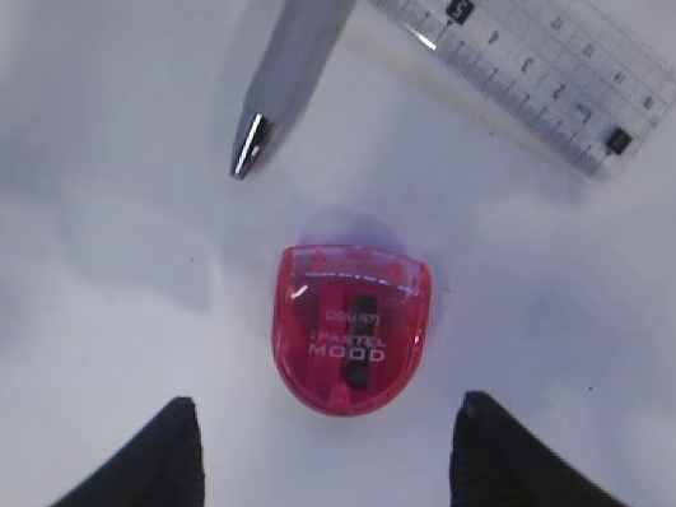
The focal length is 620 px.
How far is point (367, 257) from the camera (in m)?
0.15
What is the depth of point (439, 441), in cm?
17.4
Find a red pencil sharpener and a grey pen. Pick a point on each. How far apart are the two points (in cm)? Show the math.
Red pencil sharpener: at (353, 305), depth ≈ 14.5 cm
Grey pen: at (309, 24), depth ≈ 13.8 cm
Difference in the image plane ≈ 6.2 cm
Depth difference = 14.5 - 13.8 = 0.7 cm
Total distance = √(difference in the image plane² + depth difference²) = √(6.2² + 0.7²) = 6.2 cm
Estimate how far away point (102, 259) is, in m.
0.16
